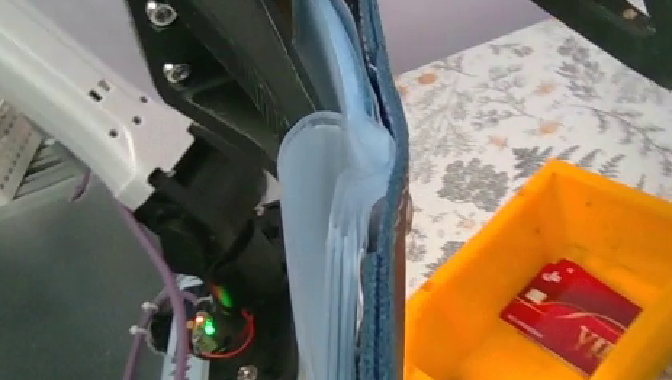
Does the surface at (367, 312) sit beyond the 0.2 m mark from the camera?
A. Yes
B. No
B.
What's the depth to the surface at (365, 290)?
A. 0.078 m
B. 0.053 m
A.
distance from the surface at (365, 290) to the surface at (160, 358)?
A. 0.778 m
B. 0.478 m
B.
The surface at (148, 164) from the surface at (138, 170), distance in m?
0.008 m
What's the z-distance of the surface at (138, 170) from the camera?
A. 0.691 m
B. 0.404 m
C. 0.236 m
D. 1.182 m
B.
Which is the closer of the two, the surface at (601, 134) or the surface at (144, 83)?
A. the surface at (601, 134)
B. the surface at (144, 83)
A.
